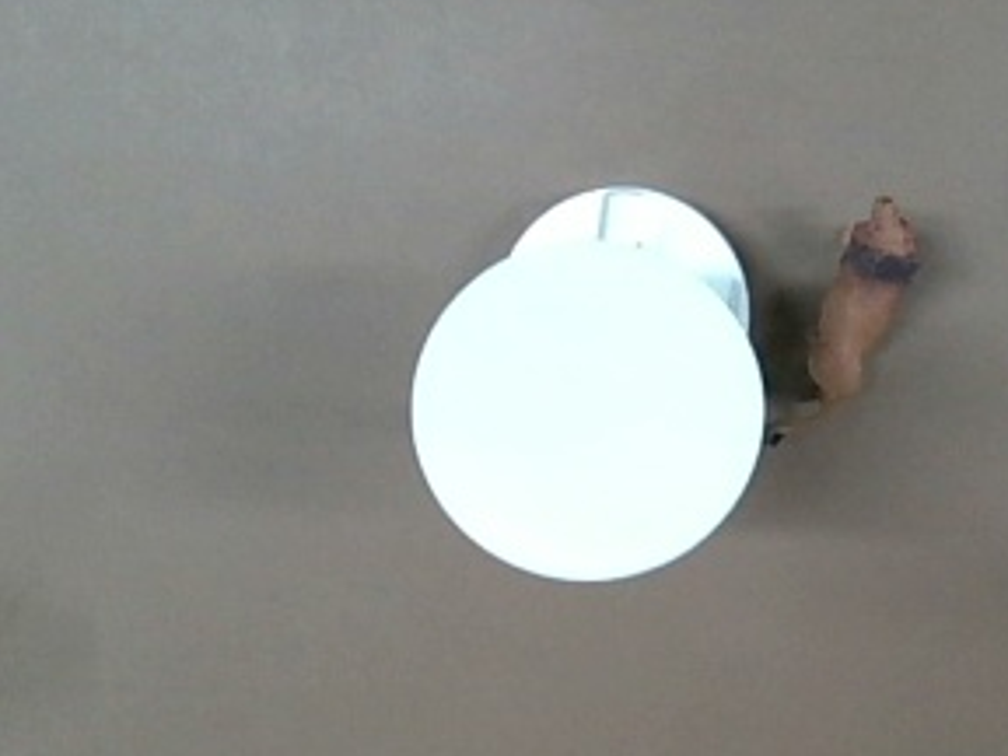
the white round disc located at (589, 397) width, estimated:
4.5 in
